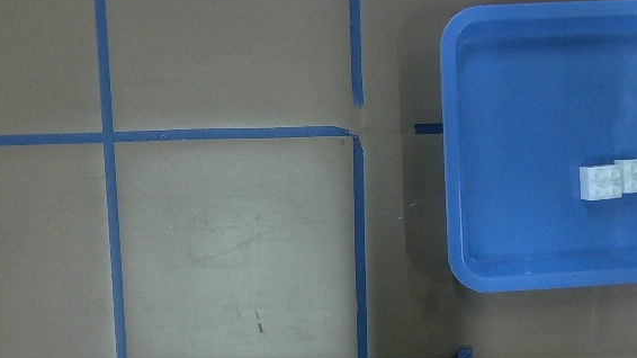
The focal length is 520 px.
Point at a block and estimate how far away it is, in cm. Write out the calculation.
Location: (599, 179)
Edges: (581, 183), (620, 181)
Size in pixels = sqrt((620 - 581)^2 + (183 - 181)^2) = 39 px
True size ≈ 3.6 cm
Depth = focal length * true size / size in pixels = 520 * 3.6 / 39 = 48.0 cm
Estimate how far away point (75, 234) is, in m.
0.509
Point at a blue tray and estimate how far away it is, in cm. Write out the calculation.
Location: (557, 88)
Edges: (576, 3), (586, 284)
Size in pixels = sqrt((586 - 576)^2 + (284 - 3)^2) = 281 px
True size ≈ 26.2 cm
Depth = focal length * true size / size in pixels = 520 * 26.2 / 281 = 48.5 cm
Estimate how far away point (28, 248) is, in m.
0.509
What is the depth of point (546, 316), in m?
0.533
